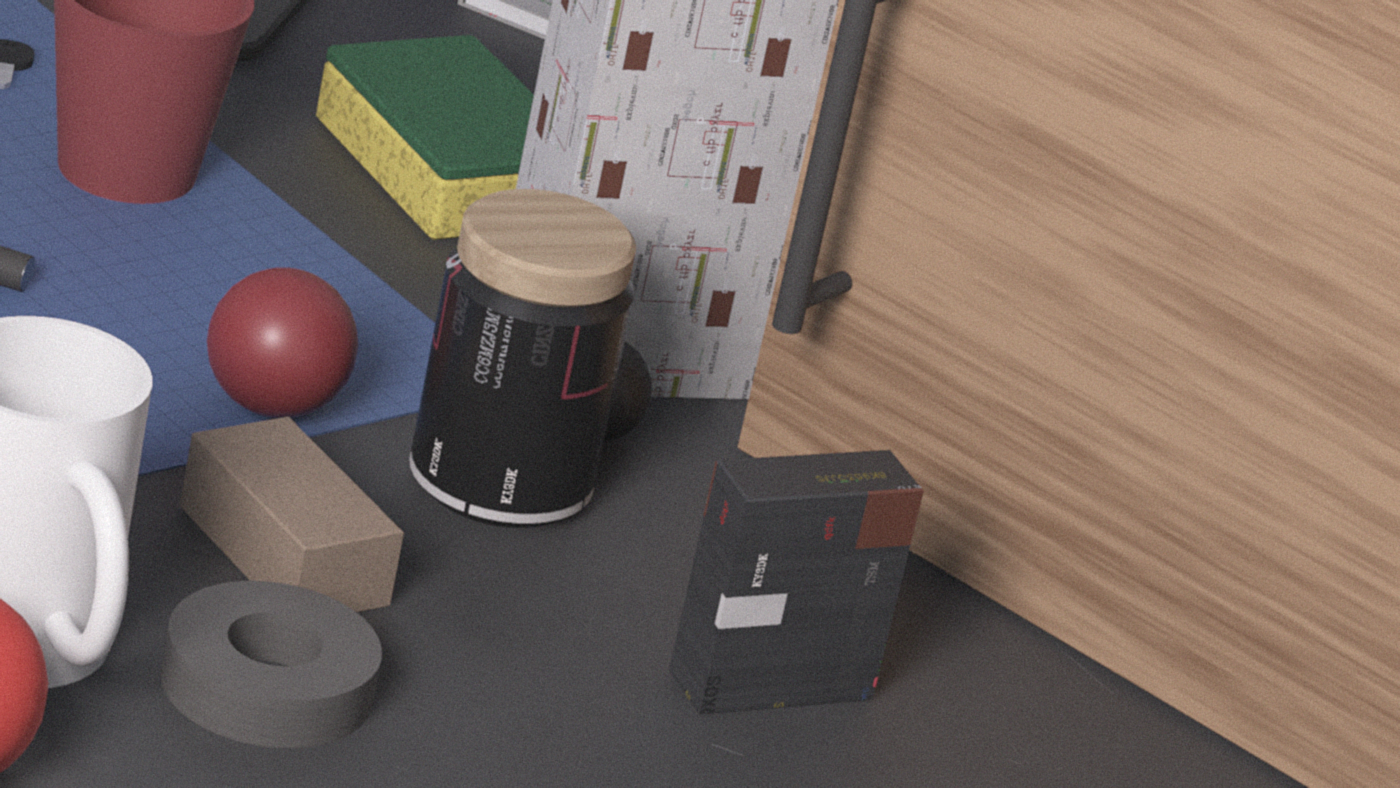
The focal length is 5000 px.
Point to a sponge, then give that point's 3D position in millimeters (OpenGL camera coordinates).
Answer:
(428, 122), at (-107, 107, -1972)

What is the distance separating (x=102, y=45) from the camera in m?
1.89

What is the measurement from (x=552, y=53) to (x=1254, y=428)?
1.042ft

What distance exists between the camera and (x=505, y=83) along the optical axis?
201.6cm

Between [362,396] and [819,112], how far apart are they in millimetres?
203

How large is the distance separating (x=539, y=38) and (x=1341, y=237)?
22.27 inches

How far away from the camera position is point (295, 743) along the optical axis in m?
1.63

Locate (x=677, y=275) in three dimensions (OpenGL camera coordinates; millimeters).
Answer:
(-8, 44, -1857)

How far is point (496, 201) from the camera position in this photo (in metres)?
1.76

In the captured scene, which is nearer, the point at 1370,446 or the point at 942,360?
the point at 1370,446

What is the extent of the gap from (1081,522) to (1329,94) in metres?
0.20

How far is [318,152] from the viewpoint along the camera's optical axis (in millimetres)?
2005

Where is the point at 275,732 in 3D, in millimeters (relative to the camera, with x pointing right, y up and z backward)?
(-138, -110, -1629)

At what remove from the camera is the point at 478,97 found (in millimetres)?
2000

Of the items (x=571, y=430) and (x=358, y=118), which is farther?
(x=358, y=118)

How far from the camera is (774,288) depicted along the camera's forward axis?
71.79 inches

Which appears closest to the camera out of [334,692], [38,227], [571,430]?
[334,692]

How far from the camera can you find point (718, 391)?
1.89 meters

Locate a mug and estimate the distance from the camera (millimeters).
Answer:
(68,483), 1596 millimeters
